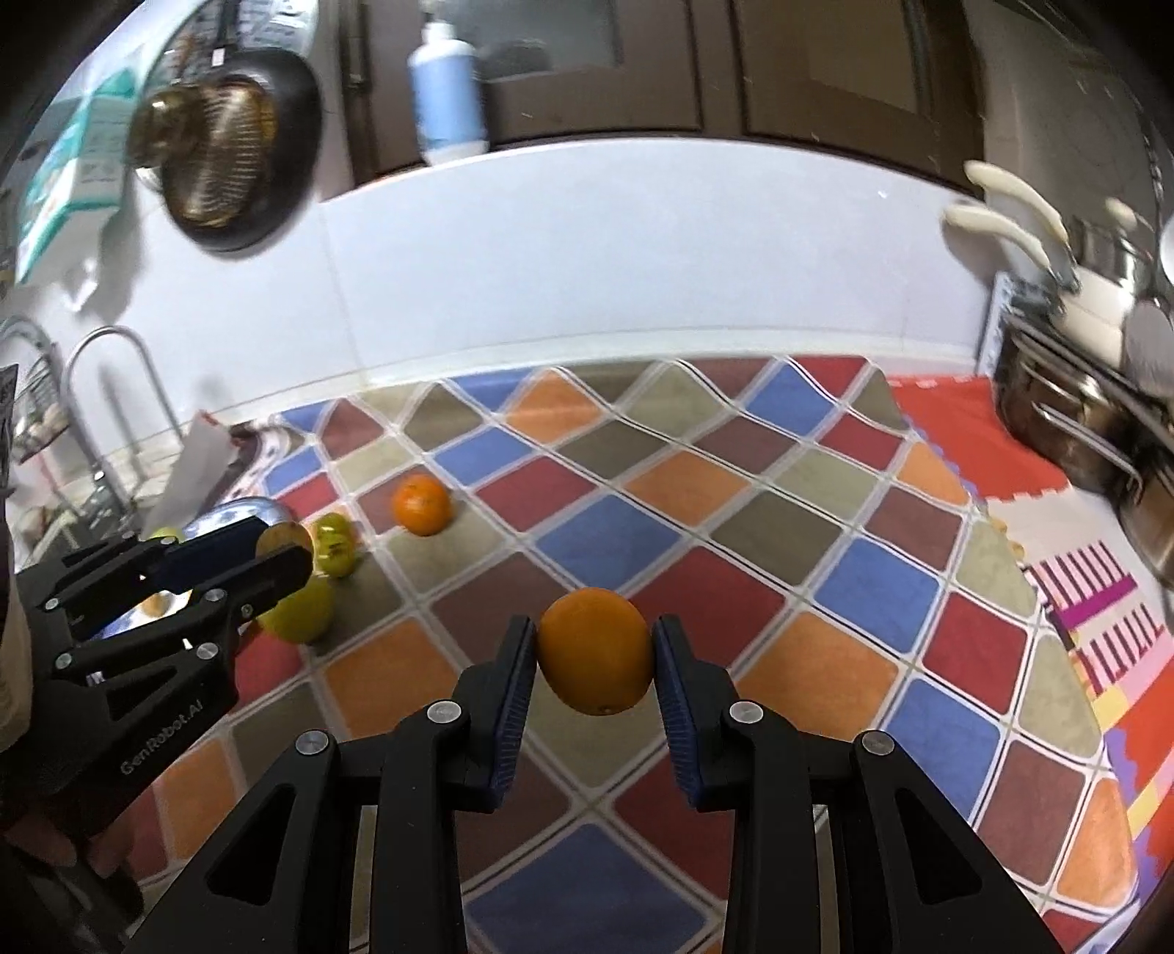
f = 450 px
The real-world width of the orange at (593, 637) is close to three centimetres.
